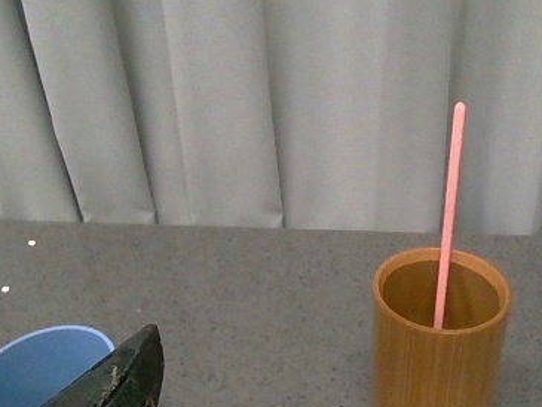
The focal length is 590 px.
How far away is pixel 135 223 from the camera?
0.672 metres

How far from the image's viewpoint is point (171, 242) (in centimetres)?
63.5

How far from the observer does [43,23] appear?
1.810 ft

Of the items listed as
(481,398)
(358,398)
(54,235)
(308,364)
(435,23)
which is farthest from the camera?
(54,235)

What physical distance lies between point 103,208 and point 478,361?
1.526 feet

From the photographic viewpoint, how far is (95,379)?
0.284 feet

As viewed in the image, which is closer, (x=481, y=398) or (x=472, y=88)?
(x=481, y=398)

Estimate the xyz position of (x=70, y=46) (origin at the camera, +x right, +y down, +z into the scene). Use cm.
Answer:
(-18.0, -14.3, 56.3)

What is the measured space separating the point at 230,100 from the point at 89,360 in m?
0.283

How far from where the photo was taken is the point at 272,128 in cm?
60.3

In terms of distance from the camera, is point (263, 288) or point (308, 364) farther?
point (263, 288)

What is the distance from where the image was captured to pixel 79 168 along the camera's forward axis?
63.9 cm

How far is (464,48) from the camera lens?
559 mm

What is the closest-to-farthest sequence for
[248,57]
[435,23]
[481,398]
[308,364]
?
[481,398] → [308,364] → [435,23] → [248,57]

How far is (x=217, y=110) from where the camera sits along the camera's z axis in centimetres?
57.8

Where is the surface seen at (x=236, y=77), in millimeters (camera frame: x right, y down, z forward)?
(-30, -117, 560)

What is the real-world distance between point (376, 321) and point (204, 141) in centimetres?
31.1

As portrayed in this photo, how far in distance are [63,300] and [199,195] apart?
0.167 meters

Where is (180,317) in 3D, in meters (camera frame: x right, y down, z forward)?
(-0.079, 0.101, 0.536)

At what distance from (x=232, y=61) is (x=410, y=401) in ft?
1.124

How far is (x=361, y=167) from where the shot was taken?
0.599 metres

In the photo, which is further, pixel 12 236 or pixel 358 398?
pixel 12 236

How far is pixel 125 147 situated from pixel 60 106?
72 mm
